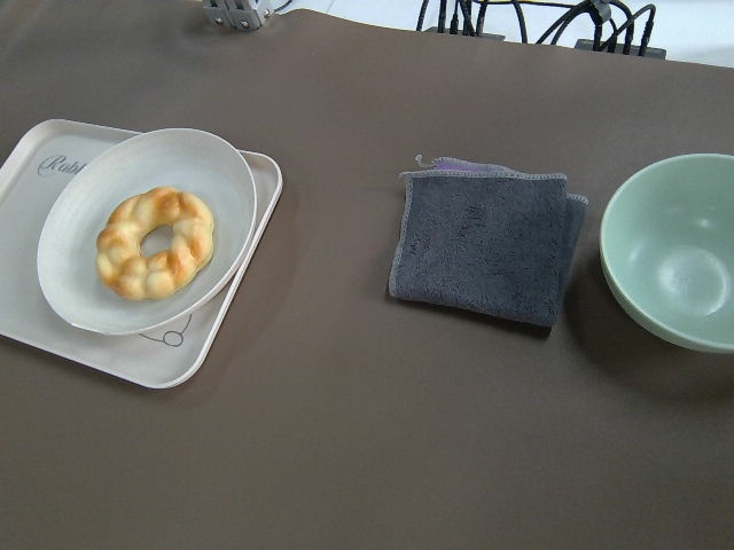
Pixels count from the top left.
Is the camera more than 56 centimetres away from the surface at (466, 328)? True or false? False
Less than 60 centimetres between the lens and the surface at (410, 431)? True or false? True
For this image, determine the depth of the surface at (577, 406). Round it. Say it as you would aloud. Thirty-five centimetres
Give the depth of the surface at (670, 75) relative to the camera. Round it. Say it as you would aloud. Forty-five centimetres
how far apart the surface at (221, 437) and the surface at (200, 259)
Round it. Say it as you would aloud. Fourteen centimetres
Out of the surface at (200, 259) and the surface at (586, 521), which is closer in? The surface at (586, 521)
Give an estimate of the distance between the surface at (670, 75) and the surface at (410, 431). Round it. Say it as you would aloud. Thirty-seven centimetres
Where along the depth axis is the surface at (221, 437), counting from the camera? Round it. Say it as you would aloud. Thirty-eight centimetres
